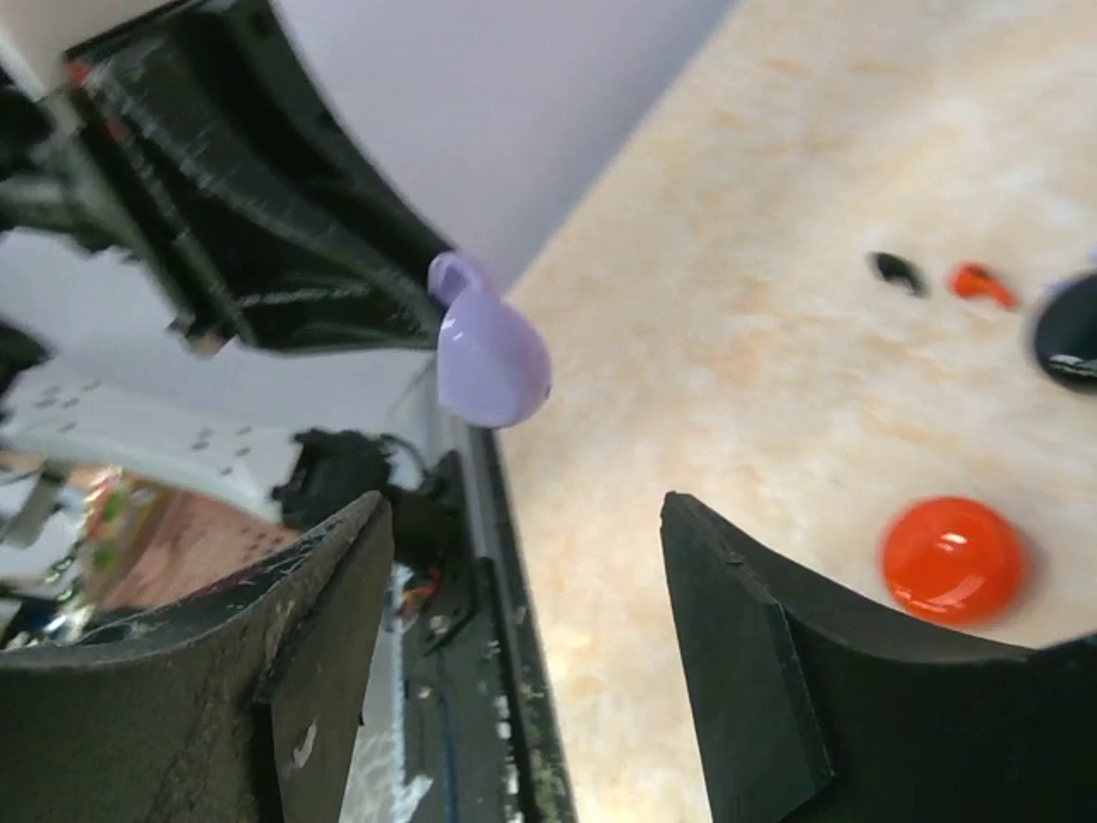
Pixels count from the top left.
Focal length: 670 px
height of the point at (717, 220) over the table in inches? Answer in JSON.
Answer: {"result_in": 0.0}
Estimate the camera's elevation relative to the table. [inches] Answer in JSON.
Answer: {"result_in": 10.6}
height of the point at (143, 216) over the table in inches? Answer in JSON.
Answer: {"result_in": 11.5}
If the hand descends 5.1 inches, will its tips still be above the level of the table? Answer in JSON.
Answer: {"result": true}
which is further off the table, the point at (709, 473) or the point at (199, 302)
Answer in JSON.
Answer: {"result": "point at (199, 302)"}
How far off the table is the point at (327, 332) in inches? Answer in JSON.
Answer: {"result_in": 9.0}
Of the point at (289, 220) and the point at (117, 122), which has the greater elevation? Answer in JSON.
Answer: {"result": "point at (117, 122)"}
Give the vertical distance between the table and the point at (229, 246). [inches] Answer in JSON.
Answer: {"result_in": 10.5}
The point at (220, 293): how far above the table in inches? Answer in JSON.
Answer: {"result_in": 10.3}
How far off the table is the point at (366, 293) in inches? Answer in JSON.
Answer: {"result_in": 8.9}
